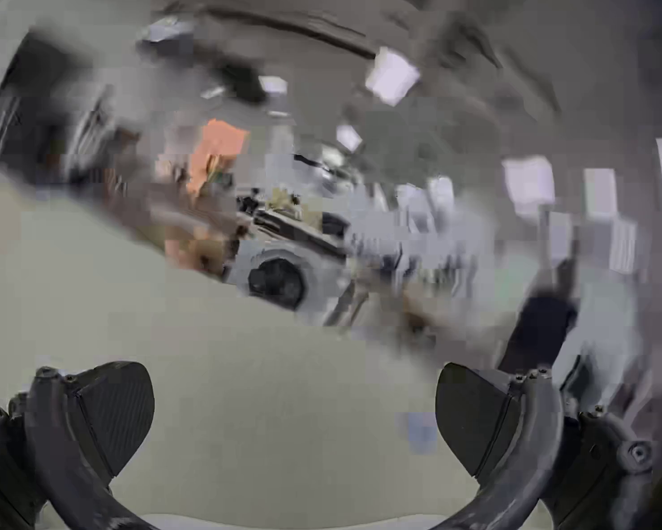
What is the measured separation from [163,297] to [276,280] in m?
0.91

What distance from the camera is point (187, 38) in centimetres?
321.5

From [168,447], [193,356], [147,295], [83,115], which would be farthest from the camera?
[83,115]

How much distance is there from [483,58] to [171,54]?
20.651ft

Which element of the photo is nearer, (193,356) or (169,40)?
(193,356)

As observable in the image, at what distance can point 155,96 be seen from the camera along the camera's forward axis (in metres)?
4.08

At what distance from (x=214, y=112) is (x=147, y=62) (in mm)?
2226

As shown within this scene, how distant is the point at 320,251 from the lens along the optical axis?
1435mm

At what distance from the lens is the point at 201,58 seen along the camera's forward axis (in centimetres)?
415.4

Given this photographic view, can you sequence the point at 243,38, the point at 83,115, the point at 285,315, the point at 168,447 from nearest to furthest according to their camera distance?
1. the point at 168,447
2. the point at 285,315
3. the point at 83,115
4. the point at 243,38

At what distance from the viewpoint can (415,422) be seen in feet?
1.99

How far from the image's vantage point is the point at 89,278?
410 mm

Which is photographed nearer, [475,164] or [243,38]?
[243,38]

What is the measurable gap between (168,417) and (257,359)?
0.958ft

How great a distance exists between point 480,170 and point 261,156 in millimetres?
5999

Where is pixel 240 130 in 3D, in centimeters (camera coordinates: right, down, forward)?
(-220.0, -336.6, 549.0)

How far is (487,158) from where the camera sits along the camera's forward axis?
5963 mm

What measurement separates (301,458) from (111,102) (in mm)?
6070

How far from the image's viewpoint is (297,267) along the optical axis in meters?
1.45

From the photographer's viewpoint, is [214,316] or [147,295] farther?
[214,316]

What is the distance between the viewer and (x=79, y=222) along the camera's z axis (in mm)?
572

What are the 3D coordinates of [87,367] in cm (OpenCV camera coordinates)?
(-35.5, 17.0, 24.3)

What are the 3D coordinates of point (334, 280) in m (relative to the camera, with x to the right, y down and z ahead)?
(0.023, 0.092, 1.492)
